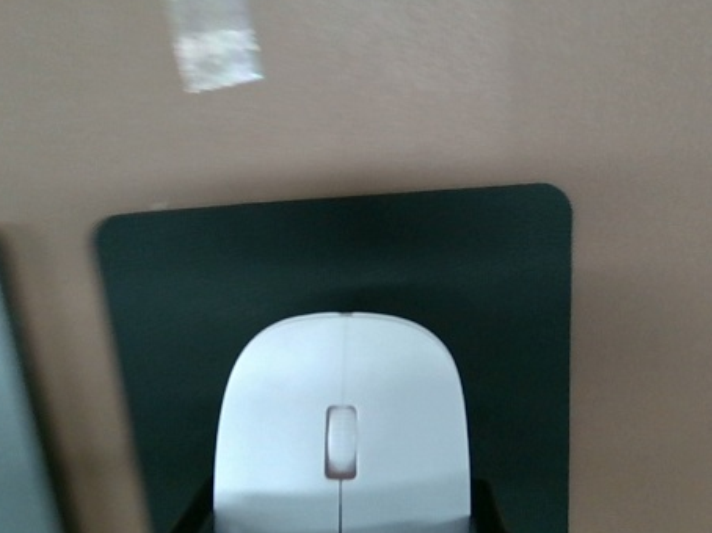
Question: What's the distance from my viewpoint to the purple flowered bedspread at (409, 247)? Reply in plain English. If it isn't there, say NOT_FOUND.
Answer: NOT_FOUND

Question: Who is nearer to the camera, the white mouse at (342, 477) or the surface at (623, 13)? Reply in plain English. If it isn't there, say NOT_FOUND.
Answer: In this photo, of the white mouse at (342, 477) and the surface at (623, 13), the one closer to the camera is the white mouse at (342, 477).

